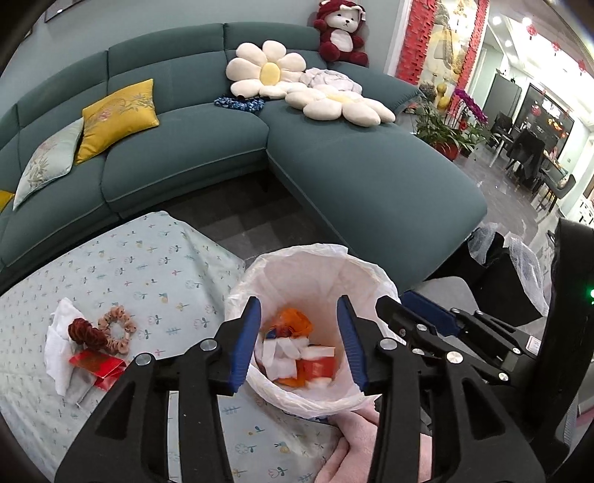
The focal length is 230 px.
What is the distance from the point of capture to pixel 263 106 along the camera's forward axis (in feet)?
3.116

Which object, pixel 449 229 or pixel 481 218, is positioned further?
pixel 481 218

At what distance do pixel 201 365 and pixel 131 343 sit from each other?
0.298m

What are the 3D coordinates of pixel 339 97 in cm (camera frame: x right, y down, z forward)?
(19.3, -67.4, 90.5)

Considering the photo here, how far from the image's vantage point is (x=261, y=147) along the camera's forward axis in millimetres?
857

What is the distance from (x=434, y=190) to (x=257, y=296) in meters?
0.642

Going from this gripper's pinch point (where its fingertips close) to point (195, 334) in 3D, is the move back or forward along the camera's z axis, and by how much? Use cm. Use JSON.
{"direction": "forward", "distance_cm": 14.8}

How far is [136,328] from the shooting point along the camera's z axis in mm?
263

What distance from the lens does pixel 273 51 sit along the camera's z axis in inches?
40.16

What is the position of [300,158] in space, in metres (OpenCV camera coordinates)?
(0.010, -0.272, 0.718)

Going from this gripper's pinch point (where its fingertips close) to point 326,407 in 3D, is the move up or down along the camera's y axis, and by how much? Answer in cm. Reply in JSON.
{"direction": "down", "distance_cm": 15.8}

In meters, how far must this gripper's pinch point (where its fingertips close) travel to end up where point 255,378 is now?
0.163

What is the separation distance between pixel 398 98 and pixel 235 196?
3.603ft

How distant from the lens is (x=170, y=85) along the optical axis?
860mm

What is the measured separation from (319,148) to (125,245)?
2.045 ft

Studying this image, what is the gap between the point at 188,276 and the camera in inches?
13.15

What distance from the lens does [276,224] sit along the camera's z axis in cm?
102.9

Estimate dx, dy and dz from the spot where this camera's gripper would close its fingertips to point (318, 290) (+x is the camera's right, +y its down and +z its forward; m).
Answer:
(0.041, 0.061, 0.307)

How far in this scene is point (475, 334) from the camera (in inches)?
4.74

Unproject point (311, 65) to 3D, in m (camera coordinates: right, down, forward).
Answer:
(0.089, -1.171, 1.194)

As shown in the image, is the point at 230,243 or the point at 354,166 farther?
the point at 230,243

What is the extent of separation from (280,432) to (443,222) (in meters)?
0.656

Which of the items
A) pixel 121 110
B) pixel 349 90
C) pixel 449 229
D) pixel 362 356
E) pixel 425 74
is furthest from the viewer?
pixel 425 74

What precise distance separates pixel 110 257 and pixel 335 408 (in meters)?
0.452

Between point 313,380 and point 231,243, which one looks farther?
point 231,243

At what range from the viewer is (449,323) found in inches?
5.17

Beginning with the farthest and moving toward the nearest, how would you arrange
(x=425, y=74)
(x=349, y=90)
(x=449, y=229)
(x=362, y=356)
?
1. (x=425, y=74)
2. (x=349, y=90)
3. (x=449, y=229)
4. (x=362, y=356)
